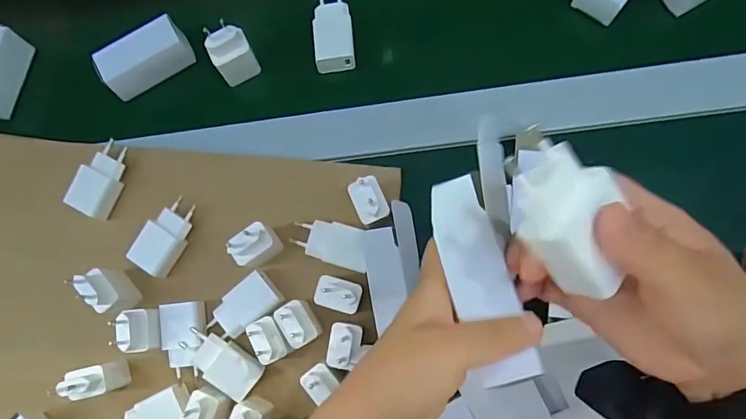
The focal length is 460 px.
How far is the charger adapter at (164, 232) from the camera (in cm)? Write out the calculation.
Edge pixels: (194, 205), (148, 274)
Physical span ≈ 8.3 cm
Span in pixels = √((194 - 148)² + (274 - 205)²) = 83 px
Depth = focal length · physical span / span in pixels = 460 · 8.3 / 83 = 46.0 cm
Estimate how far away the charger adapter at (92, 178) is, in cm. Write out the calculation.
Edge pixels: (113, 140), (77, 211)
Physical span ≈ 8.1 cm
Span in pixels = √((113 - 77)² + (211 - 140)²) = 80 px
Depth = focal length · physical span / span in pixels = 460 · 8.1 / 80 = 46.6 cm
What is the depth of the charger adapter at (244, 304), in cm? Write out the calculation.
Edge pixels: (220, 326), (272, 283)
Physical span ≈ 6.5 cm
Span in pixels = √((272 - 220)² + (326 - 283)²) = 67 px
Depth = focal length · physical span / span in pixels = 460 · 6.5 / 67 = 44.6 cm
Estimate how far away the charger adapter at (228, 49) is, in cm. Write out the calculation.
Edge pixels: (220, 19), (249, 79)
Physical span ≈ 6.7 cm
Span in pixels = √((249 - 220)² + (79 - 19)²) = 67 px
Depth = focal length · physical span / span in pixels = 460 · 6.7 / 67 = 46.0 cm
